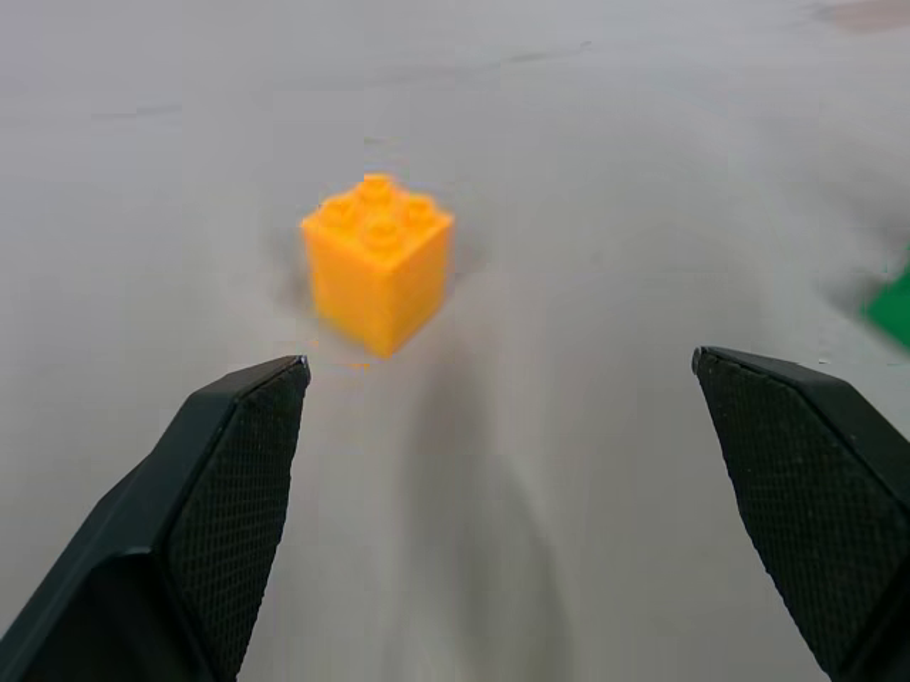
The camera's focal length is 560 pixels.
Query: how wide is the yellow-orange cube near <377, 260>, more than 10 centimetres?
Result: no
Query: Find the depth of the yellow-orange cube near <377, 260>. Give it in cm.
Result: 15
